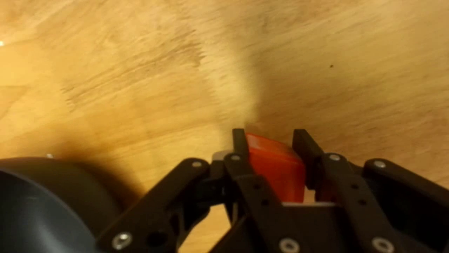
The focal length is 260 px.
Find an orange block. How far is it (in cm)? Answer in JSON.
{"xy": [278, 172], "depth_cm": 14.3}
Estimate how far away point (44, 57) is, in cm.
22.0
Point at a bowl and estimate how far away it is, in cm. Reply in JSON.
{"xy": [38, 214], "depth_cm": 26.5}
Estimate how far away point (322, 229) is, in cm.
8.5
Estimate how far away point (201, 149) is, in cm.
20.7
